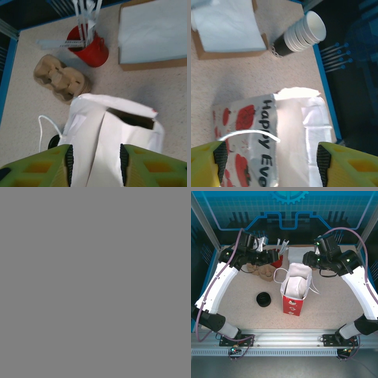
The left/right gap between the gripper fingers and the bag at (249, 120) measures 0.033 m to the left.
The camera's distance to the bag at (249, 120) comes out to 0.233 m.
